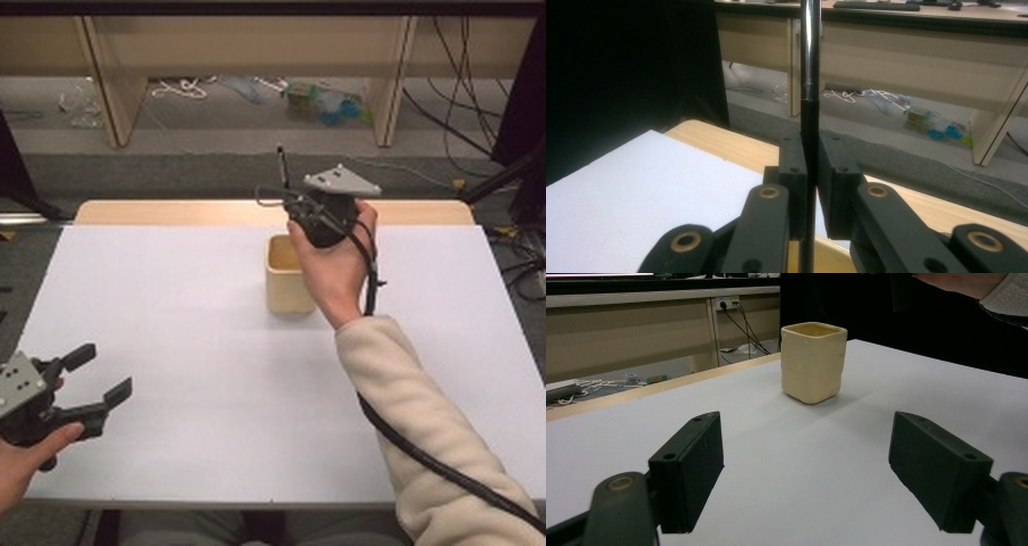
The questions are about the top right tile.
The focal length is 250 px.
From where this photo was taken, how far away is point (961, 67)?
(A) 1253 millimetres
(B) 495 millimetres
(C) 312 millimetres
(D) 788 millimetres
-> (A) 1253 millimetres
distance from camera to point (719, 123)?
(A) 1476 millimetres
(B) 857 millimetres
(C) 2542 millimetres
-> (A) 1476 millimetres
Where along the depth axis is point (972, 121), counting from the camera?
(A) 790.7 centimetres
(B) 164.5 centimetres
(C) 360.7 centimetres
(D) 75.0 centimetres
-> (B) 164.5 centimetres
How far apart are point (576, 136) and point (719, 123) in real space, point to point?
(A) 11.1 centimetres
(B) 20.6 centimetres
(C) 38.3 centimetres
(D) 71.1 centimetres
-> (D) 71.1 centimetres
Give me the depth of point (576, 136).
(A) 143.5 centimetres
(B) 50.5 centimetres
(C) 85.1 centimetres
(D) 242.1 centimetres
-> (C) 85.1 centimetres
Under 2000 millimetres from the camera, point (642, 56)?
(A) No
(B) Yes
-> (B) Yes
